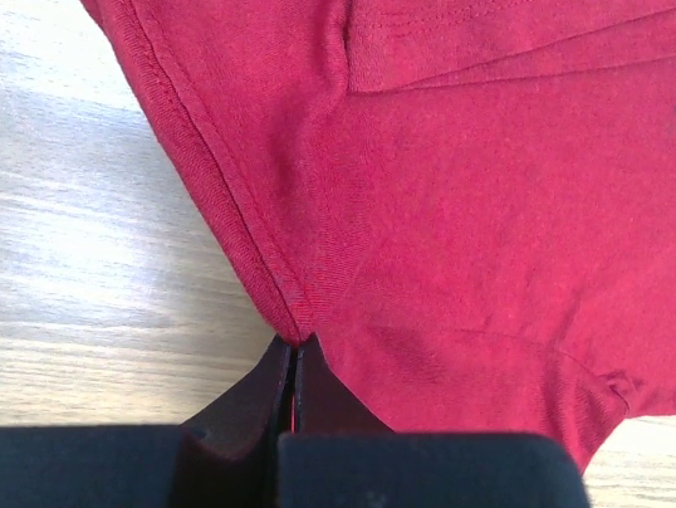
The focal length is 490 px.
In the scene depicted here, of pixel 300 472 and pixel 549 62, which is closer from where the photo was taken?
pixel 300 472

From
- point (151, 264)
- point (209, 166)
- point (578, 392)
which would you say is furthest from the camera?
point (578, 392)

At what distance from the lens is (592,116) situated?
0.215 m

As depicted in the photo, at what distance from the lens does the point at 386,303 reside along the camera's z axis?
213mm

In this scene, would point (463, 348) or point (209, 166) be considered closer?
point (209, 166)

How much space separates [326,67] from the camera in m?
0.180

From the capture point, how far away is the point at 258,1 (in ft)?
0.561

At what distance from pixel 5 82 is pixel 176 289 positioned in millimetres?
94

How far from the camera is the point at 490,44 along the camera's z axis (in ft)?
0.628

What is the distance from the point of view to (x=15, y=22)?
16.3cm

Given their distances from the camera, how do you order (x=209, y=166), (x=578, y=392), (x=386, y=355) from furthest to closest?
1. (x=578, y=392)
2. (x=386, y=355)
3. (x=209, y=166)

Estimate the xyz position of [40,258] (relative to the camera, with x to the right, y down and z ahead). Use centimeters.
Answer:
(-11.4, 0.2, 18.3)

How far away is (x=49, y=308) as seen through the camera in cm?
18.9

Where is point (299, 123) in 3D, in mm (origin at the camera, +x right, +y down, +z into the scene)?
(-14, -47, 182)

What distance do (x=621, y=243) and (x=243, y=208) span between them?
0.581ft

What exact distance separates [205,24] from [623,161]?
18.4 centimetres

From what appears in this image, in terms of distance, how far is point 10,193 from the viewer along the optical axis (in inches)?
6.91

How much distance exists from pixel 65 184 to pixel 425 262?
0.146 m

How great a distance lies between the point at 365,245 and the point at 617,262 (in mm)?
126

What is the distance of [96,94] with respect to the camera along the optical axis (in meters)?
0.174

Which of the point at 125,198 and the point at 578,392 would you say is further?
the point at 578,392

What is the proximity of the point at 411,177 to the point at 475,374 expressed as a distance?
99 millimetres

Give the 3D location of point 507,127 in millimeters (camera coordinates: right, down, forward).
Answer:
(69, -52, 208)
